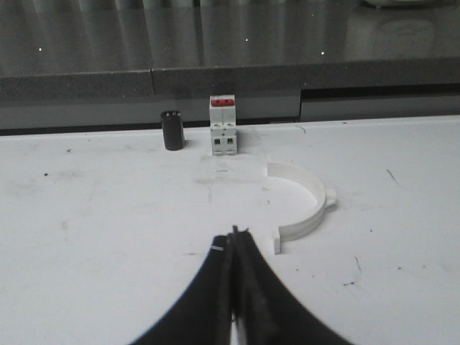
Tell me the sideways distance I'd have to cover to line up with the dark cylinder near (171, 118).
About 8.3 centimeters left.
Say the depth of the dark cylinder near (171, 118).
Approximately 48.5 centimeters.
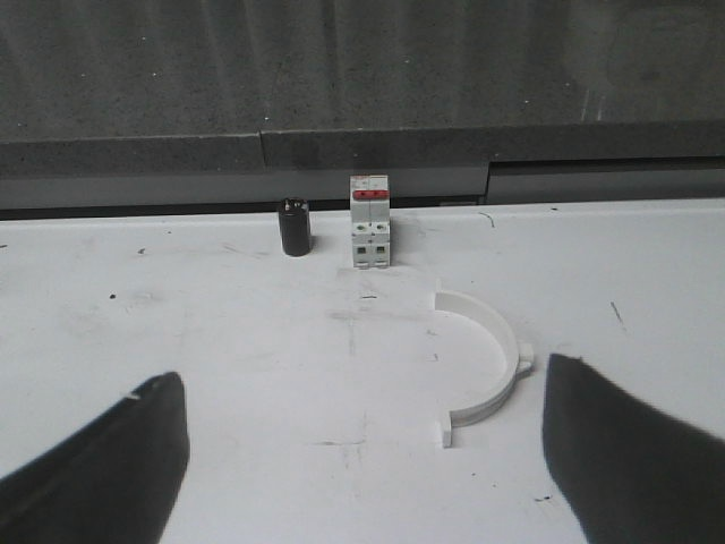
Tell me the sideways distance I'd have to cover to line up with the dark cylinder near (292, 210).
About 6.6 centimeters left.
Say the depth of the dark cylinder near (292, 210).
Approximately 51.1 centimeters.
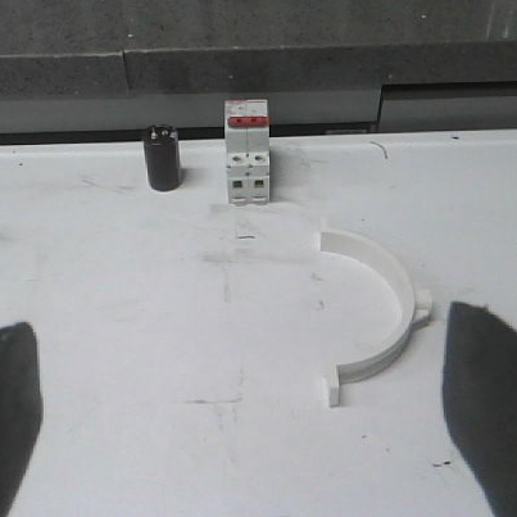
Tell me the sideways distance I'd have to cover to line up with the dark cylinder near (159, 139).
About 6.7 centimeters left.
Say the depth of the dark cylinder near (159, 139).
Approximately 51.2 centimeters.
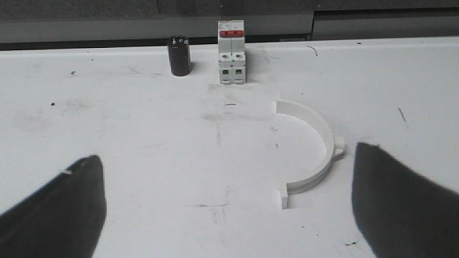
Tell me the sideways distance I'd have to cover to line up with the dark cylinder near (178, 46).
About 6.7 centimeters left.
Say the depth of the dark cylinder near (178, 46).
Approximately 51.1 centimeters.
